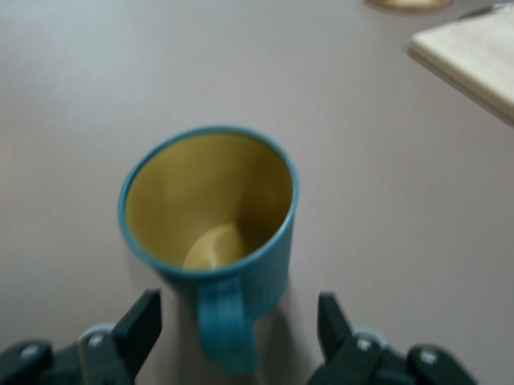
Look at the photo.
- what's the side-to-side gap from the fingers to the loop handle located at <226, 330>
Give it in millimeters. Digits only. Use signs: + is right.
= -2
